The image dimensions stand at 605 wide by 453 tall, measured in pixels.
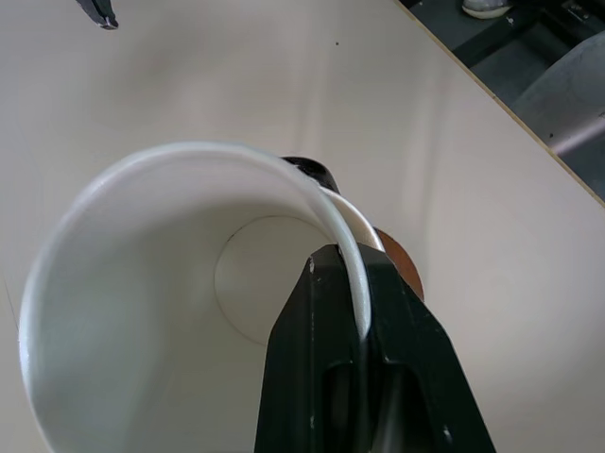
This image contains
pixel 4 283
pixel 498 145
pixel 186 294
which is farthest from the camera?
pixel 4 283

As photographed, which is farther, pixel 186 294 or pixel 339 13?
pixel 339 13

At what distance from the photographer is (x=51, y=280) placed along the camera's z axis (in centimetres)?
7.8

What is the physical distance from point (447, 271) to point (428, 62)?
0.491 feet

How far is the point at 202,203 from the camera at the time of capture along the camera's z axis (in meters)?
0.10

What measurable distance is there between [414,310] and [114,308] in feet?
0.25

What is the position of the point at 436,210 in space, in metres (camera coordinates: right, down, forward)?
(0.087, -0.011, 0.243)

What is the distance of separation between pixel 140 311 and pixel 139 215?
0.116 ft

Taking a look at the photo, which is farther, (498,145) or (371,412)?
(498,145)

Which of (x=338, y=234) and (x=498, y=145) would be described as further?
(x=498, y=145)

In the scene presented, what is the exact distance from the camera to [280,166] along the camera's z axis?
6.9 cm

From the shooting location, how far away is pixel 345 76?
27.9cm

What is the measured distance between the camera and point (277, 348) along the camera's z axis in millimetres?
61

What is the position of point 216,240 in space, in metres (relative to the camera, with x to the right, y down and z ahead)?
(-0.033, 0.005, 0.142)

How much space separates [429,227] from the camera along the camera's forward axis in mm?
242

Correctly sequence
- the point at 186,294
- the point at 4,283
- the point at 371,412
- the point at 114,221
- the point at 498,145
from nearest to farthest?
the point at 371,412
the point at 114,221
the point at 186,294
the point at 498,145
the point at 4,283

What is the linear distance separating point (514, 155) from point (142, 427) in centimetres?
25.0

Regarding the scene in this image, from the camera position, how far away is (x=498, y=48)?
99.2 centimetres

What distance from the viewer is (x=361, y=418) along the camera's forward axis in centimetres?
6.1

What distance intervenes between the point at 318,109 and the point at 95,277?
0.732 ft

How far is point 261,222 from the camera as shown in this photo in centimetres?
14.4

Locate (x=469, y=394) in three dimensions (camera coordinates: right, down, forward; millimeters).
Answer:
(25, 25, 56)

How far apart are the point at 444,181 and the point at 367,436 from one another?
0.697 ft
